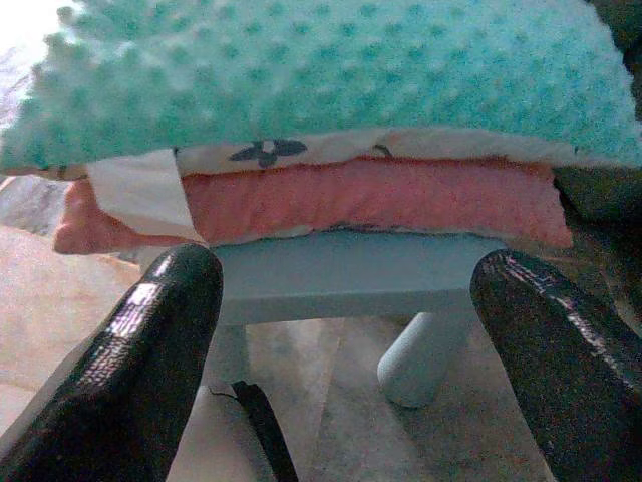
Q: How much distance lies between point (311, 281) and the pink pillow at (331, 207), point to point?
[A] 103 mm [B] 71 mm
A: [B]
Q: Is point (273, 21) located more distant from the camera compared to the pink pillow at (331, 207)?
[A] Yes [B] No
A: [B]
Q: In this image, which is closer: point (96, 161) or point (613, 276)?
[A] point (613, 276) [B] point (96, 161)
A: [B]
